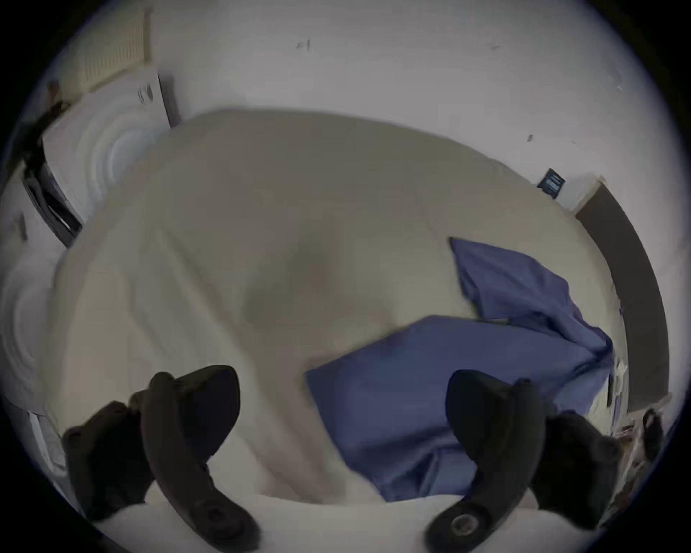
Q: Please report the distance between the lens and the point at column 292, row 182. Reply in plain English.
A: About 11 inches.
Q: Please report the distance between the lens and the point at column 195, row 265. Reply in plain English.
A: About 7 inches.
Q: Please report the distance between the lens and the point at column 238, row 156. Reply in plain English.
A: About 11 inches.
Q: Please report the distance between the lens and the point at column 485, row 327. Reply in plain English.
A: About 8 inches.
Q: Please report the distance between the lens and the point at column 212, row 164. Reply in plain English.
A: About 11 inches.
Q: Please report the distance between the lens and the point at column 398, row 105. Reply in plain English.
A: About 22 inches.
